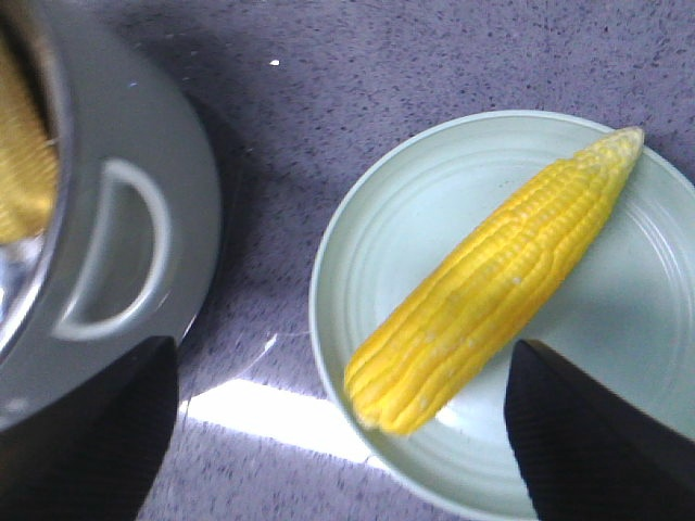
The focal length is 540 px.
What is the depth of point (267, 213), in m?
0.329
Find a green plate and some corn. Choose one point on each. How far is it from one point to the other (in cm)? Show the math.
Green plate: pixel (619, 317), depth ≈ 26.5 cm
Corn: pixel (485, 290), depth ≈ 23.9 cm
Gap across the image ≈ 7.3 cm
Depth gap = 26.5 - 23.9 = 2.6 cm
Straight-line distance = √(gap across the image² + depth gap²) = √(7.3² + 2.6²) = 7.7 cm
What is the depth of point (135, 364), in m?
0.100
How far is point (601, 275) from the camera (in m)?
0.271
